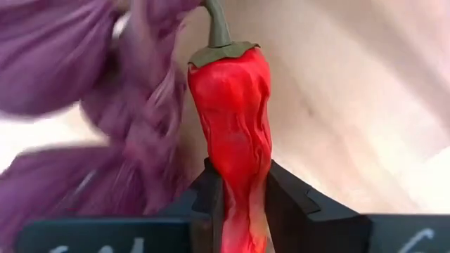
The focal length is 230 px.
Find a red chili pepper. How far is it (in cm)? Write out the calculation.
Pixel: (235, 120)
Opposite edges: (202, 127), (269, 125)
Apparent size = √((269 - 202)² + (127 - 125)²) = 67 px
Actual size ≈ 2.6 cm
Depth = focal length · actual size / apparent size = 230 · 2.6 / 67 = 8.9 cm
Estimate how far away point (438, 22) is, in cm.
11.2
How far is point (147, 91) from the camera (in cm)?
12.1
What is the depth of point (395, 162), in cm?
13.4
